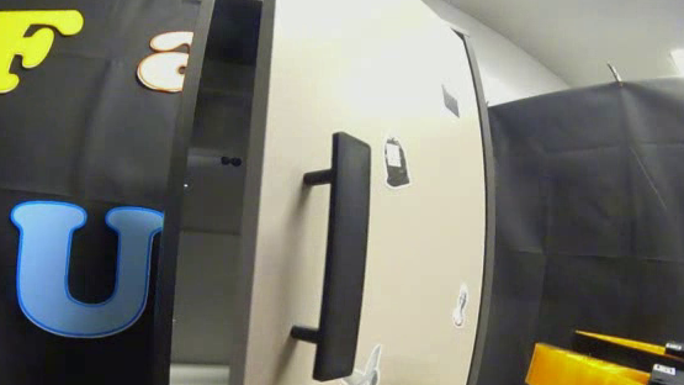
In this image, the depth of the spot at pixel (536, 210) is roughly 127 cm.
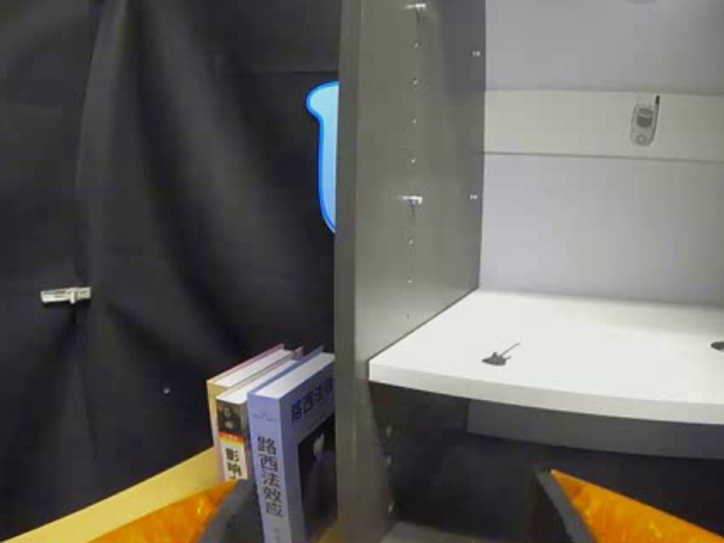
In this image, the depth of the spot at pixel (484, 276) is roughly 54 cm.
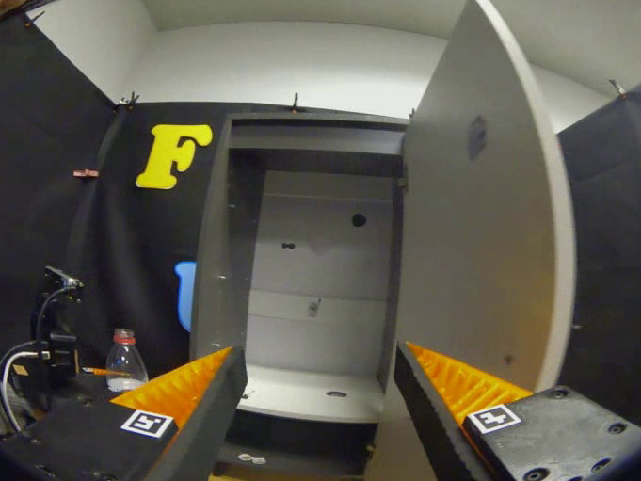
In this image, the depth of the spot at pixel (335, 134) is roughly 52 cm.
